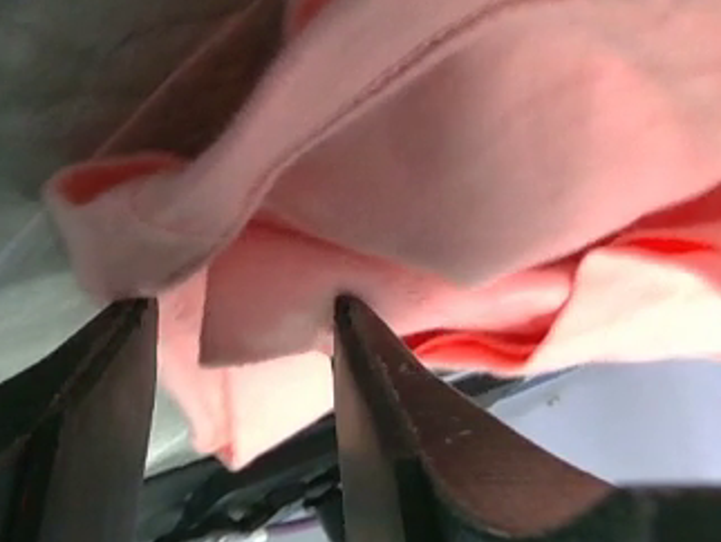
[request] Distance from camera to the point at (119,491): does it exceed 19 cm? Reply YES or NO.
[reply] NO.
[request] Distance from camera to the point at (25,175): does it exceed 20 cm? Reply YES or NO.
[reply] NO.
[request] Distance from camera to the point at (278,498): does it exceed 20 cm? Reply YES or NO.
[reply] YES.
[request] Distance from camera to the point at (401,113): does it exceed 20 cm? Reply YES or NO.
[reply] NO.
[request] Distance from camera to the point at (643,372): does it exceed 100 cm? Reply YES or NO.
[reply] NO.
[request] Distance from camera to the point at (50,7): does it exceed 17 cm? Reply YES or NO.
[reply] NO.
